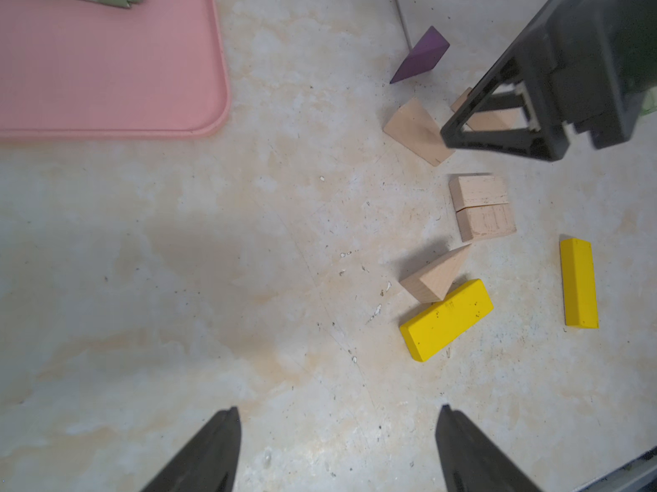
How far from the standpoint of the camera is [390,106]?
0.279 m

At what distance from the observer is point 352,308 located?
22.6cm

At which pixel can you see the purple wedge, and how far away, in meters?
(419, 56), 0.273 meters

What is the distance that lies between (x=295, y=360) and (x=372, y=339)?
0.211 feet

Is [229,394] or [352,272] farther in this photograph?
[352,272]

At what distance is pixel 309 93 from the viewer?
0.252m

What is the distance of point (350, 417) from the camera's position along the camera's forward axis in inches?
8.23

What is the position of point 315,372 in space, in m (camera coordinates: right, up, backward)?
(-0.010, -0.088, -0.207)

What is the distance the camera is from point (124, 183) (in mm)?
190

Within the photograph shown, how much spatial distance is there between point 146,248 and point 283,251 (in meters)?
0.092

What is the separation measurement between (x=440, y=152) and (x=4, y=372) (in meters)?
0.339

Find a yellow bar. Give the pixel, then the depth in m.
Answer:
(446, 319), 0.237 m

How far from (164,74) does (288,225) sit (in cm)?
13.9

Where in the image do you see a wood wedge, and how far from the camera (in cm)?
[434, 275], 22.4 cm

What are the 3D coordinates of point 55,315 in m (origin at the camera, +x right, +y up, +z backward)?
(-0.162, -0.039, -0.165)

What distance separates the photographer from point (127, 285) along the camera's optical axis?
18.0 centimetres

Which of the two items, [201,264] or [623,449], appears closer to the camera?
[201,264]

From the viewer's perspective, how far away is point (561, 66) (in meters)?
0.136

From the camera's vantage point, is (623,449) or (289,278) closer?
(289,278)

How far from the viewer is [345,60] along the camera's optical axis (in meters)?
0.272
